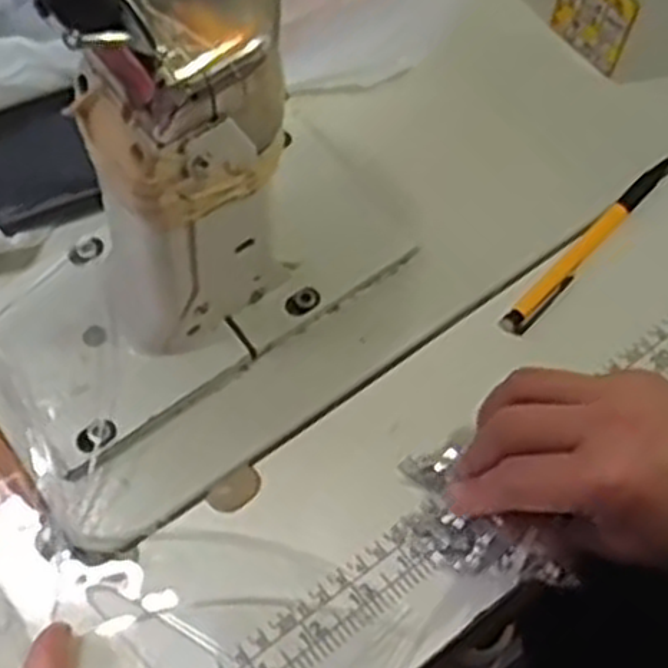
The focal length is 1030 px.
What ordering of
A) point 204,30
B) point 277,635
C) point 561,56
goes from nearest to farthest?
point 204,30
point 277,635
point 561,56

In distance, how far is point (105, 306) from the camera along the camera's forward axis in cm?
48.5

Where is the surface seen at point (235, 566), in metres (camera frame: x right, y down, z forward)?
(-0.041, 0.097, 0.438)

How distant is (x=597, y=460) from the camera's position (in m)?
0.386

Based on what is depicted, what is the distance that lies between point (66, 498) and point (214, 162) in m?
0.174

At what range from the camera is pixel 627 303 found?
49.7 centimetres

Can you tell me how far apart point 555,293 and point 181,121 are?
0.225m

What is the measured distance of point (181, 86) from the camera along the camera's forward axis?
13.47 inches

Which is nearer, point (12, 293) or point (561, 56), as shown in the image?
point (12, 293)

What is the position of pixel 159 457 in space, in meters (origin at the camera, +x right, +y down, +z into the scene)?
(-0.078, 0.055, 0.465)

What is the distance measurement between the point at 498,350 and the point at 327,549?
0.403 feet

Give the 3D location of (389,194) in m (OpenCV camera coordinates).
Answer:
(0.028, -0.072, 0.523)

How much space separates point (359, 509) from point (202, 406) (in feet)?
0.282

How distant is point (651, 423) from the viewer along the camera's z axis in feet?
1.286

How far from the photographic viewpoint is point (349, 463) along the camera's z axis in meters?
0.465

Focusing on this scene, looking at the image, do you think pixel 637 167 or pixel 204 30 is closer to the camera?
pixel 204 30

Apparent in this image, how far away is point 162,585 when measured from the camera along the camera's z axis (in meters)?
0.433

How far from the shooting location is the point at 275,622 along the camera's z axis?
1.396 ft

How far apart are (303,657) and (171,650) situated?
0.053 m

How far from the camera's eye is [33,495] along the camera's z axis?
1.498 feet

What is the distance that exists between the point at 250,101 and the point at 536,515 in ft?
0.629

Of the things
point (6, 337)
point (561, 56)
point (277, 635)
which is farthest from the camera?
point (561, 56)

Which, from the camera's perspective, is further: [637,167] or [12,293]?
[637,167]
